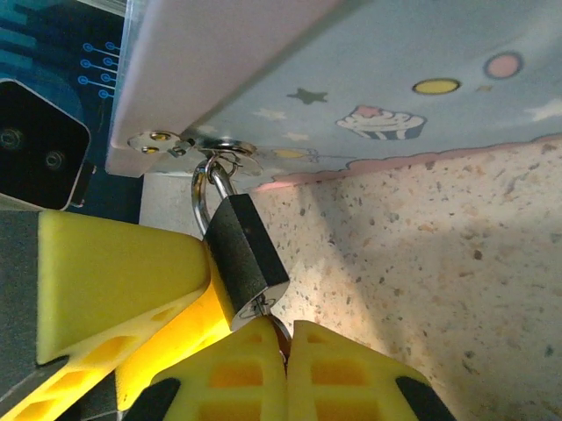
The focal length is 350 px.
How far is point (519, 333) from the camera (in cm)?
6.8
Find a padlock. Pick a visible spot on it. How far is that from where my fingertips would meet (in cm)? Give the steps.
Where the fingertips would meet: at (287, 341), depth ≈ 9.3 cm
Padlock: at (237, 239), depth ≈ 9.3 cm
Forward = object depth − fingertip depth = 9.3 − 9.3 = 0.0 cm
Right of the fingertips ≈ -1.3 cm
Down from the fingertips ≈ -2.8 cm
Straight-line distance = √(forward² + right² + down²) = √(0.0² + (-1.3)² + (-2.8)²) = 3.1 cm
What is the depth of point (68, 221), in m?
0.077
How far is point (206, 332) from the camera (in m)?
0.100
